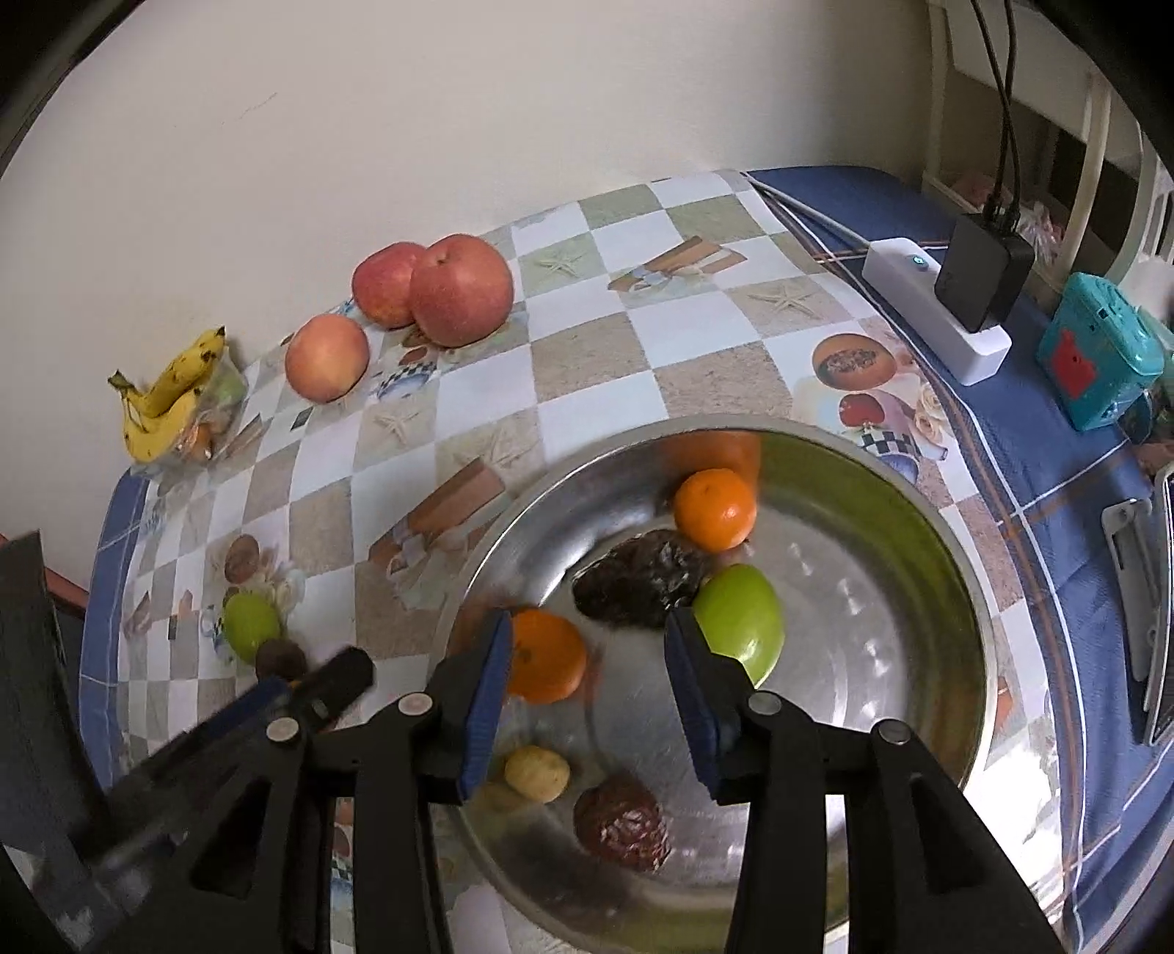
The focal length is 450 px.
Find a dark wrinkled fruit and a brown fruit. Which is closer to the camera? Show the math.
Dark wrinkled fruit: at (640, 578), depth ≈ 17.1 cm
Brown fruit: at (622, 820), depth ≈ 13.4 cm
Comparison: 13.4 < 17.1
Closer: brown fruit
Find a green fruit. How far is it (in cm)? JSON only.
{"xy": [742, 615], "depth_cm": 15.2}
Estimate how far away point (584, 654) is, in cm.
17.6
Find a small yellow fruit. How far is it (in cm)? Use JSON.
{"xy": [538, 773], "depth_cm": 15.7}
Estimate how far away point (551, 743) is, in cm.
17.9
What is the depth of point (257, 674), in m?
0.199
